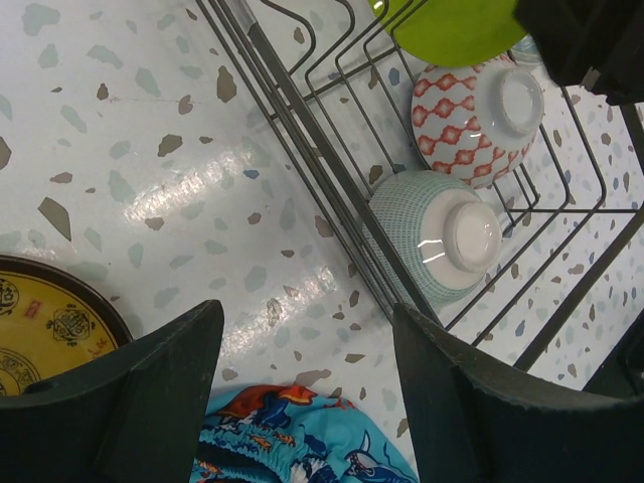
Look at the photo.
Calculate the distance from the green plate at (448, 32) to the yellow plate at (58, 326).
Around 32.8cm
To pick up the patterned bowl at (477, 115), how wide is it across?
Around 10.0cm
